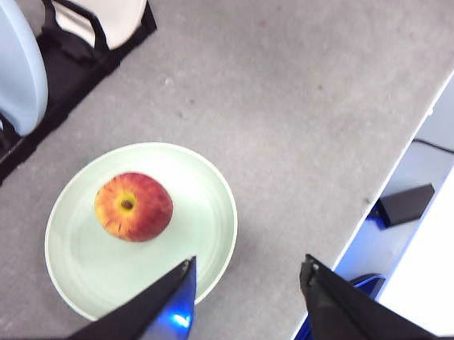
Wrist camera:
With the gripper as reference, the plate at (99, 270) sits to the left.
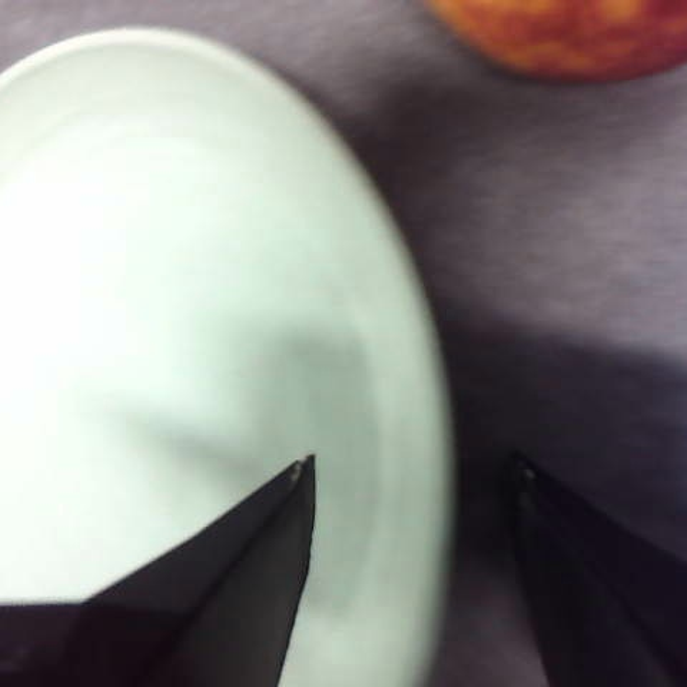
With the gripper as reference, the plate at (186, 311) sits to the left.
